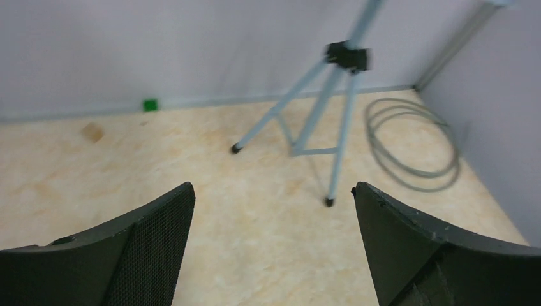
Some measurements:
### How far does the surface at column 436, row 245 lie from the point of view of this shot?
approx. 7.5 cm

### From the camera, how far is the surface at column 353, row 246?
approx. 56.7 cm

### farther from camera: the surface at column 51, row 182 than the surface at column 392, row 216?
yes

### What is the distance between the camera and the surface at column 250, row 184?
approx. 59.0 cm

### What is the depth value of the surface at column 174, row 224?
approx. 11.8 cm

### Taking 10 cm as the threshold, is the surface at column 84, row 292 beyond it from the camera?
no

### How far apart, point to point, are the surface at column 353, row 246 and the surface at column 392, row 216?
approx. 51.0 cm

